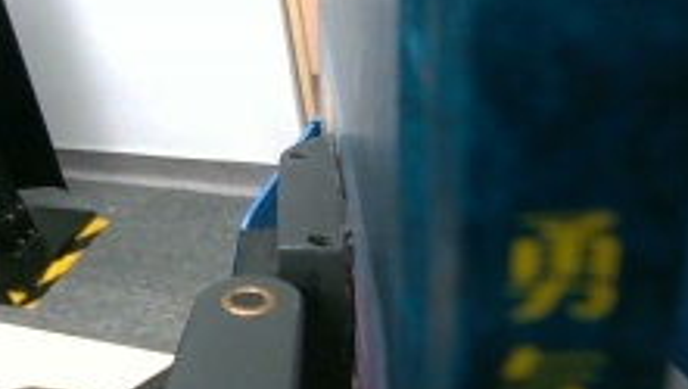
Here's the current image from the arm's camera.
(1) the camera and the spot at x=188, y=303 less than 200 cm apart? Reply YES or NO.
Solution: YES
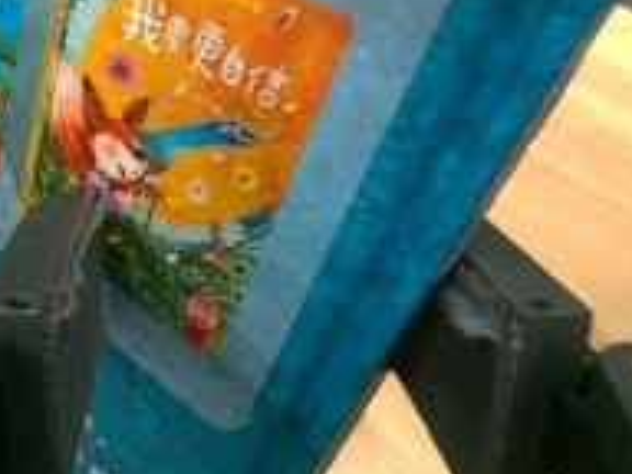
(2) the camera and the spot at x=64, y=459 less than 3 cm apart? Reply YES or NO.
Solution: NO
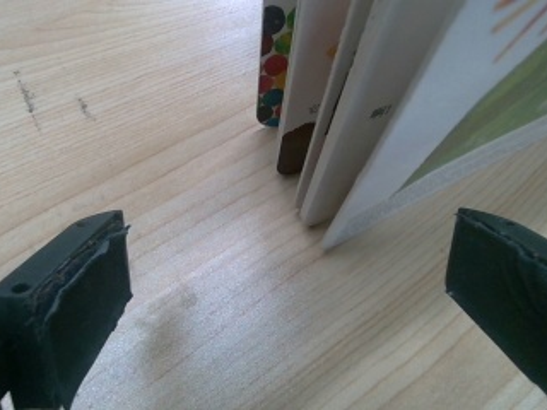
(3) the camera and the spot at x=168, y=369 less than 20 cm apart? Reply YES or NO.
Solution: YES
